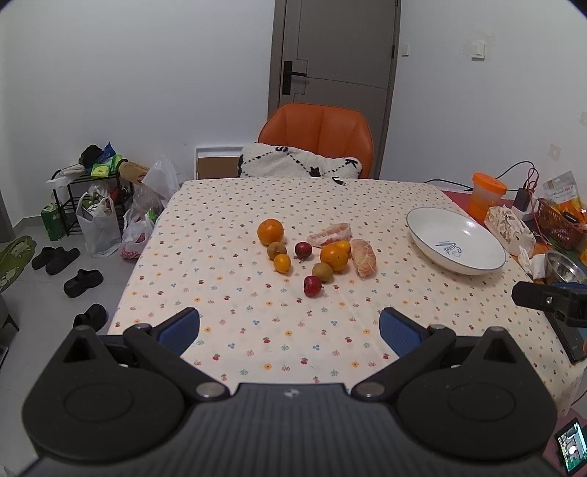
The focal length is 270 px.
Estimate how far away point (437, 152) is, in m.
1.303
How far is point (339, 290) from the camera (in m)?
0.347
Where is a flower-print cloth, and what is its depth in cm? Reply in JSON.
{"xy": [204, 259], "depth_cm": 38.0}
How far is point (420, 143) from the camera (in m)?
1.450
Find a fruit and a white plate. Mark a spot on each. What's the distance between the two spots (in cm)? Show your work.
Fruit: pixel (270, 230), depth ≈ 40.2 cm
White plate: pixel (451, 239), depth ≈ 46.6 cm
Gap in the image plane ≈ 34.2 cm
Depth gap = 46.6 - 40.2 = 6.4 cm
Distance = √(gap in the image plane² + depth gap²) = √(34.2² + 6.4²) = 34.8 cm
